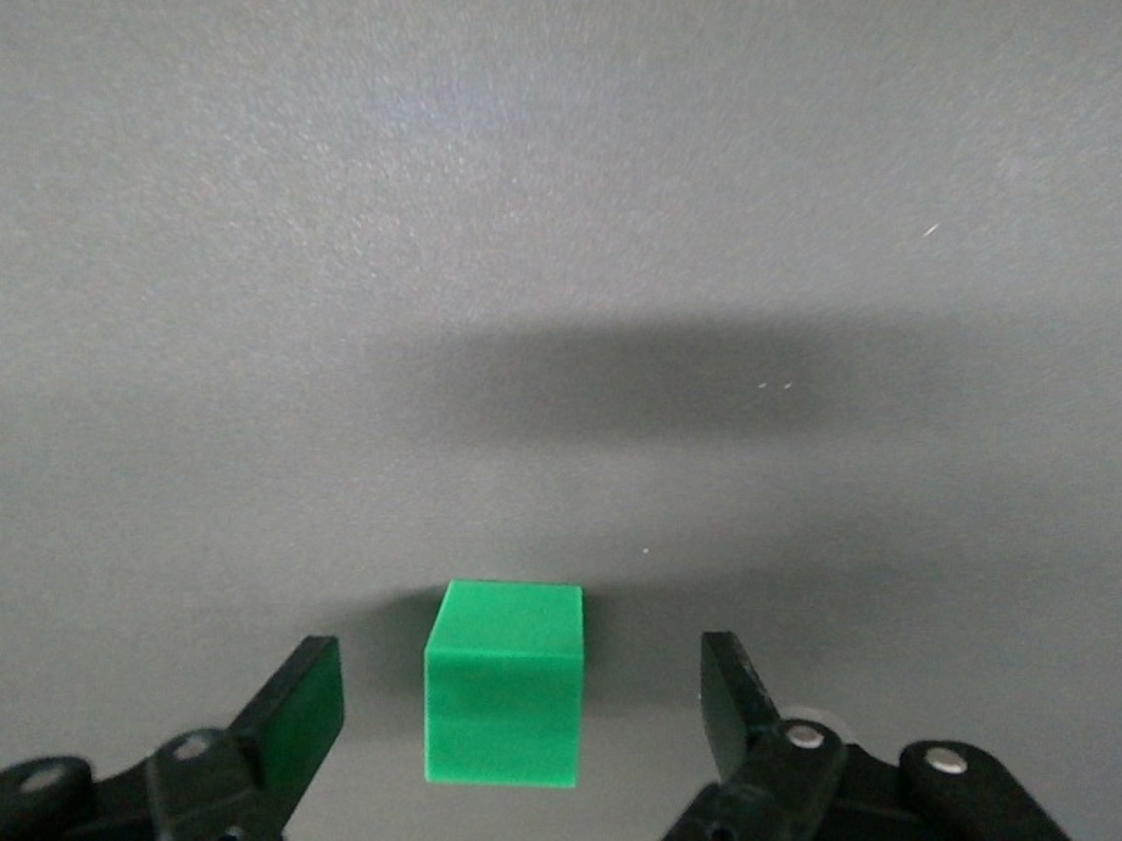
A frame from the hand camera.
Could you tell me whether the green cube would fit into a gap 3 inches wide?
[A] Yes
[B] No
A
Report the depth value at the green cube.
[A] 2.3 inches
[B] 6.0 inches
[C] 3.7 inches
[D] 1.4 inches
B
